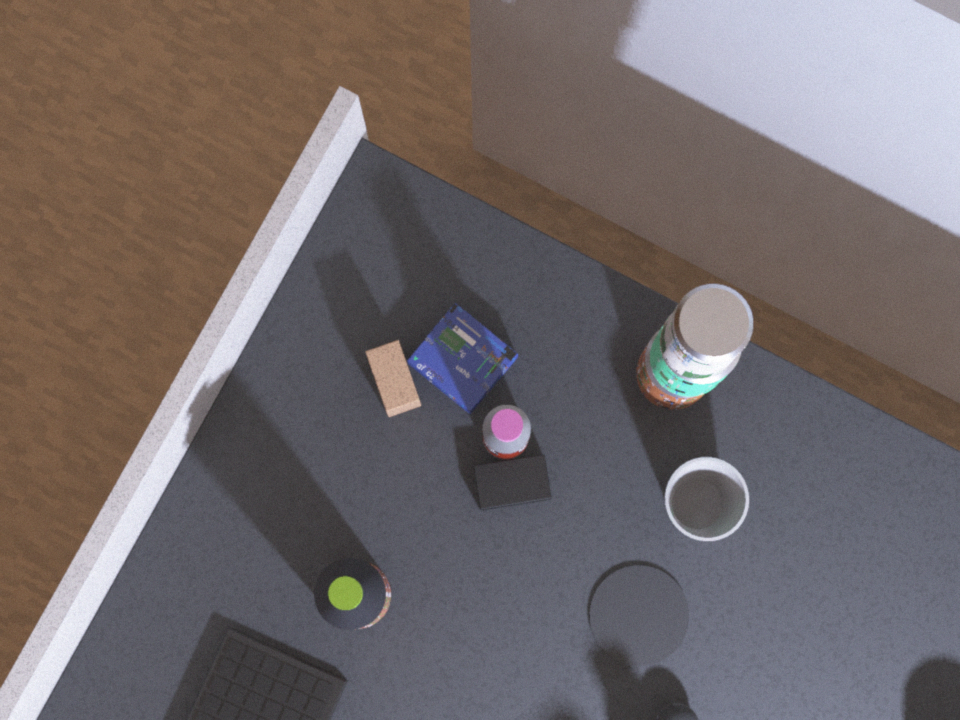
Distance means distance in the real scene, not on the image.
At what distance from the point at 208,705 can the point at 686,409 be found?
559 mm

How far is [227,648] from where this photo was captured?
71.50 inches

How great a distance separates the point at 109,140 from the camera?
2.863 metres

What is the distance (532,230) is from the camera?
6.189ft

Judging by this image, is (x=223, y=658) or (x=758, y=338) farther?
(x=758, y=338)

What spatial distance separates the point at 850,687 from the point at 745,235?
85.7 cm

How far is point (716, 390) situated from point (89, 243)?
1308 mm

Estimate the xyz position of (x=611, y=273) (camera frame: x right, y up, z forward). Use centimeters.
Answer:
(13.4, 8.8, 188.0)

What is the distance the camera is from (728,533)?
175.7 cm

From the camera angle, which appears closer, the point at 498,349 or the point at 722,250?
the point at 498,349

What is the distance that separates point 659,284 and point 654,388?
107.2 centimetres

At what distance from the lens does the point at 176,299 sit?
282.9 centimetres

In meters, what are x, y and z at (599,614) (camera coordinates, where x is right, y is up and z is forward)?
(0.119, -0.253, 1.830)

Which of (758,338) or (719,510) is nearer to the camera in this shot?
(719,510)

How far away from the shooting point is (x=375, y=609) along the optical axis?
1701 mm

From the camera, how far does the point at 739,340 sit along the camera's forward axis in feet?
5.003

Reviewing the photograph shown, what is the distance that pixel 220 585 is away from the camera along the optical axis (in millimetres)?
1838
